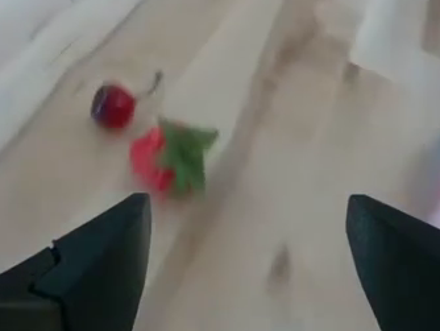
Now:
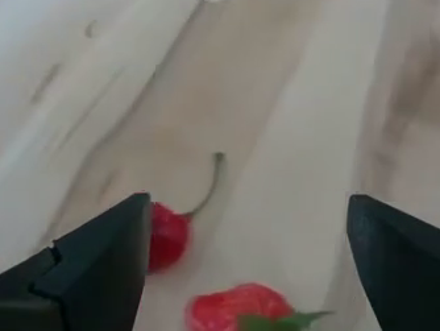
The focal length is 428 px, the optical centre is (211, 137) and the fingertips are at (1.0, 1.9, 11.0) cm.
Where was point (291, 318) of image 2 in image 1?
[196, 134]
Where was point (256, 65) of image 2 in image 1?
[189, 25]
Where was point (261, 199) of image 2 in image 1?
[185, 96]
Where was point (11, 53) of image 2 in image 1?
[14, 8]
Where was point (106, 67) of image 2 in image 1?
[82, 21]
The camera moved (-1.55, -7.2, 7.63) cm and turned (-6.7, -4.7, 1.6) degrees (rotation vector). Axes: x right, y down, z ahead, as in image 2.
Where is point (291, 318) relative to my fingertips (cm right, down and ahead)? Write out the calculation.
Same point in image 1: (196, 134)
Lens distortion: small
Without the rotation = (196, 134) rotated by (6.7, 4.7, -1.6) degrees = (230, 84)
Shift in y = 84 - 318 = -234 px
Pixels from centre = 84 - 137 = -53 px
Depth = (focal length * move down - pixels from centre * move ahead) / shift = (428 * (-7.2) - (-53) * 7.63) / (-234) = (-3081.6 - (-404.39)) / (-234) = -2677.21 / (-234) = 11.4 cm
Right of the camera = (x - centre x) * depth / focal length = (291 - 211) * 11.4 / 428 = 2.1 cm
Down from the camera = (y - centre y) * depth / focal length = (318 - 137) * 11.4 / 428 = 4.8 cm
From the fingertips = (right, down, depth) - fingertips = (2.1, 4.8, 11.4) - (1.0, 1.9, 11.0) = (1.1, 2.9, 0.4) cm
Between the fingers? no
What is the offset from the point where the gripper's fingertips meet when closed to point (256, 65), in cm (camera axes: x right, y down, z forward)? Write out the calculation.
Same point in image 1: (189, 25)
Lens distortion: small
Without the rotation = (189, 25) rotated by (6.7, 4.7, -1.6) degrees = (220, -30)
Shift in y = -30 - 65 = -95 px
Pixels from centre = -30 - 137 = -167 px
Depth = (focal length * move down - pixels from centre * move ahead) / shift = (428 * (-7.2) - (-167) * 7.63) / (-95) = (-3081.6 - (-1274.21)) / (-95) = -1807.39 / (-95) = 19.0 cm
Right of the camera = (x - centre x) * depth / focal length = (256 - 211) * 19.0 / 428 = 2.0 cm
Down from the camera = (y - centre y) * depth / focal length = (65 - 137) * 19.0 / 428 = -3.2 cm
From the fingertips = (right, down, depth) - fingertips = (2.0, -3.2, 19.0) - (1.0, 1.9, 11.0) = (1.0, -5.1, 8.0) cm
Between the fingers? no
